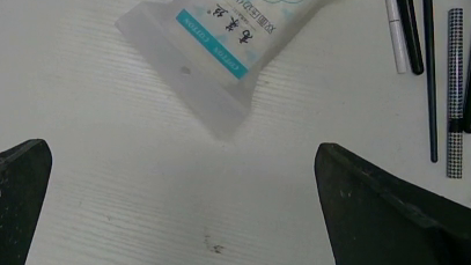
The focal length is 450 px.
(1) With the camera's leftward direction counted as positive, is the sideways correction the gripper needs to line up with the thin black stick at (428, 16) positive or negative?
A: negative
B: positive
Solution: A
(2) For someone behind the camera facing the same way, is the thin black stick at (428, 16) on their right-hand side?
A: yes
B: no
Solution: A
